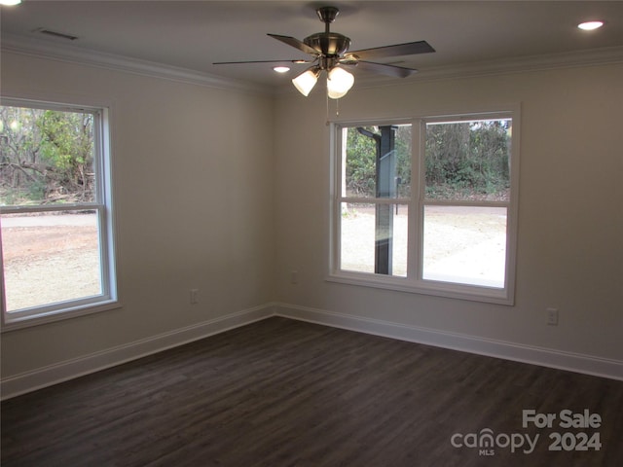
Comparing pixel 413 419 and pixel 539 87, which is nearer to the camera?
pixel 413 419

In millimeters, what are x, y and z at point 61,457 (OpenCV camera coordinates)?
(-1375, 1236, 2812)

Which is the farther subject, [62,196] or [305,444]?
[62,196]

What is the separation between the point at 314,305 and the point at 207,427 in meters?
2.42

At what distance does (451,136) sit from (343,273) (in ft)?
5.73

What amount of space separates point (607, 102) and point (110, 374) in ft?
14.2

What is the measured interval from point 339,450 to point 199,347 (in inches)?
82.7

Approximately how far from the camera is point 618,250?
3865mm

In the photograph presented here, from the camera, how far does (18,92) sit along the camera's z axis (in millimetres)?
3512

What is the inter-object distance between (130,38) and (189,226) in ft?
5.80

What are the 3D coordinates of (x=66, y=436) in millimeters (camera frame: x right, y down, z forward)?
(-1457, 1208, 3039)

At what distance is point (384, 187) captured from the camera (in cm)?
503

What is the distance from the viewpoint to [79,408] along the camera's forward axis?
11.2ft

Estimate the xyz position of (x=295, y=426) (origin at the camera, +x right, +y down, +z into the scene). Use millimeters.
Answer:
(-100, 1200, 3172)

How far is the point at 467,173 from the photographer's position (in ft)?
14.9

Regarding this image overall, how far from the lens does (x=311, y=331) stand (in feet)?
16.8

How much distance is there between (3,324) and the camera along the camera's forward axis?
3520 mm

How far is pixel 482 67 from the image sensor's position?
4254 mm

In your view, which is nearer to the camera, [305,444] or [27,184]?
[305,444]

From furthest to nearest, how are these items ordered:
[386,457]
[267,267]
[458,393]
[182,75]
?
1. [267,267]
2. [182,75]
3. [458,393]
4. [386,457]

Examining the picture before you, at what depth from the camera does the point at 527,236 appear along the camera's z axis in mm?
4223

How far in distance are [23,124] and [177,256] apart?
5.38 ft

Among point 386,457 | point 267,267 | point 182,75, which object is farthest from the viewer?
point 267,267
